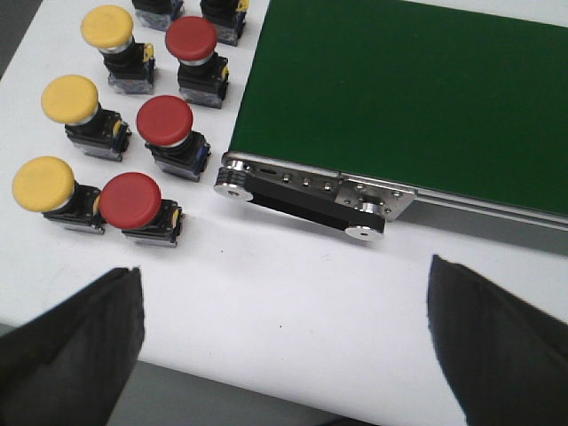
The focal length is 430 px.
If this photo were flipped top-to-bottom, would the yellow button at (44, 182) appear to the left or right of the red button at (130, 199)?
Left.
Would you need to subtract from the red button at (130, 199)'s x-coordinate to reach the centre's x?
No.
